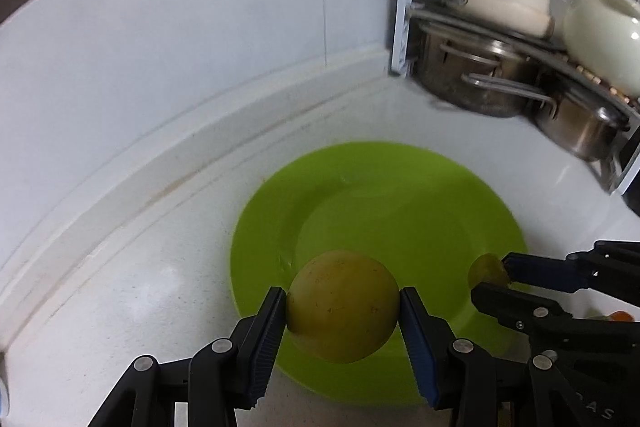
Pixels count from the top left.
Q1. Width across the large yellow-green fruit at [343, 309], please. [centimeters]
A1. I'd say 4.5 cm.

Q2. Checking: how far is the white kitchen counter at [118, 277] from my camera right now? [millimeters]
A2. I'd estimate 186 mm.

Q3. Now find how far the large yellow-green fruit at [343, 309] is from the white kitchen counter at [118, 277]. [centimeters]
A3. It comes to 21.8 cm.

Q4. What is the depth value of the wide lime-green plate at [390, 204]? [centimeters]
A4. 22.9 cm from the camera.

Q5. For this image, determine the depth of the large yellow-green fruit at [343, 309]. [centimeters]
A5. Estimated at 9.8 cm.

